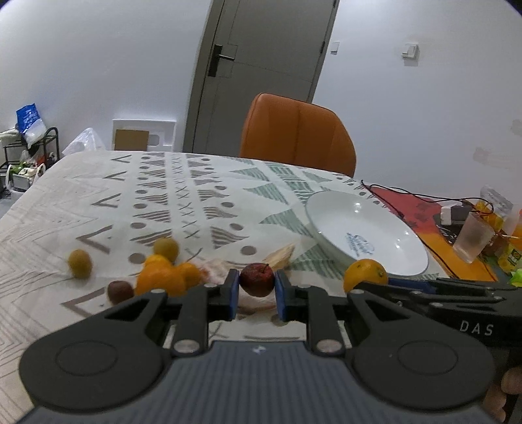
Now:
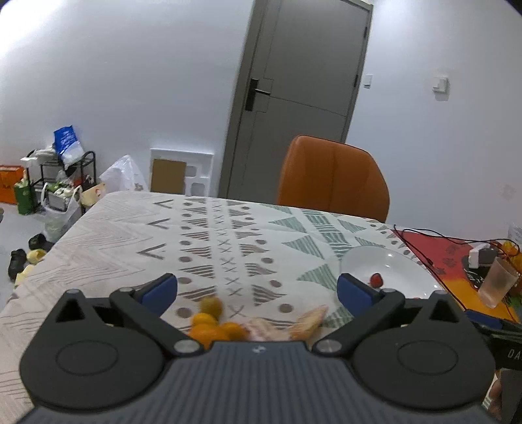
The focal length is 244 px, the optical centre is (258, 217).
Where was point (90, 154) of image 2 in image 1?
[53, 130]
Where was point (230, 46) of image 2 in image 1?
[194, 14]
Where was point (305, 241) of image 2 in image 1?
[267, 188]
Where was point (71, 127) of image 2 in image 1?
[33, 105]
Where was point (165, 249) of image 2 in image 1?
[120, 198]
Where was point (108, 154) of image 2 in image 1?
[70, 129]
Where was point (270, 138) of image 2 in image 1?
[234, 104]
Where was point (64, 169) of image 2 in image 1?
[27, 148]
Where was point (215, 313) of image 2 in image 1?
[170, 256]
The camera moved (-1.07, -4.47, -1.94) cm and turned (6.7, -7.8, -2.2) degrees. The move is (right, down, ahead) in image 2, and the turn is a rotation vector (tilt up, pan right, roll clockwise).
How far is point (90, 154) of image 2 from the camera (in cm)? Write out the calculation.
Same point in image 1: (53, 130)
Lens distortion: too large to triangulate
Depth by eye ~ 147.7 cm
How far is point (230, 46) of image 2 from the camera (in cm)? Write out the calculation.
Same point in image 1: (194, 14)
Lens distortion: too large to triangulate
Depth by eye ~ 134.5 cm
